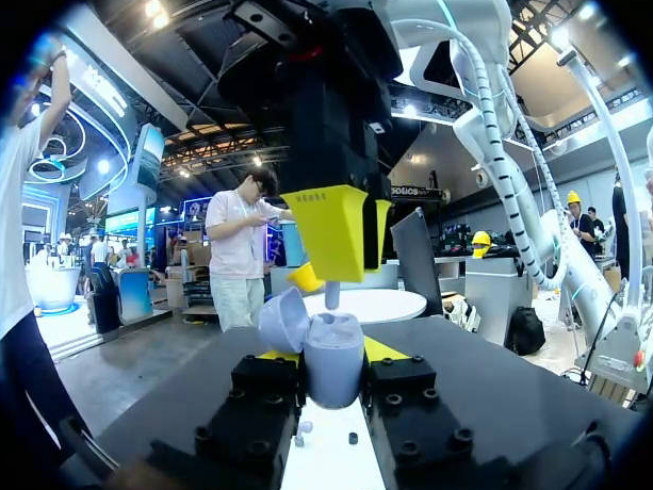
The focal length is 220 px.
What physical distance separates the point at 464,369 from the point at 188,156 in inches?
266.74

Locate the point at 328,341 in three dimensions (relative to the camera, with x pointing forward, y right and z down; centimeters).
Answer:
(8.6, 0.1, 3.9)

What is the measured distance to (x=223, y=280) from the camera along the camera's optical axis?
111.4cm

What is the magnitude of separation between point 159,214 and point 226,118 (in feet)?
10.876

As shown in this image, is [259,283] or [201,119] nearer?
[259,283]

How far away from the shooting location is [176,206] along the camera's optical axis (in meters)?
5.688

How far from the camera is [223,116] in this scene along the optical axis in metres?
4.531

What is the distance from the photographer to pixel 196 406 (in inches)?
8.69

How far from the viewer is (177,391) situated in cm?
24.5

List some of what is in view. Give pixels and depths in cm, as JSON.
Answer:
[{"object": "earbud", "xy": [332, 296], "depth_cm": 10.3}, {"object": "open case", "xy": [337, 373], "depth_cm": 8.2}]

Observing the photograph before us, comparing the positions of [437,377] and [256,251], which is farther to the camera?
[256,251]

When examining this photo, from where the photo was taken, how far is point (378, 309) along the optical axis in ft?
2.948

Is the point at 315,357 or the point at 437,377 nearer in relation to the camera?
the point at 315,357

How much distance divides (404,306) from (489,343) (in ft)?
1.827

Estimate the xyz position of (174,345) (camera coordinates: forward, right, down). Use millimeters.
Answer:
(1802, -1632, 1046)

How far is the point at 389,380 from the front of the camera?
0.069m

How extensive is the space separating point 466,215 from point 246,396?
6160 millimetres

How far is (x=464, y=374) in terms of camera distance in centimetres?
28.0
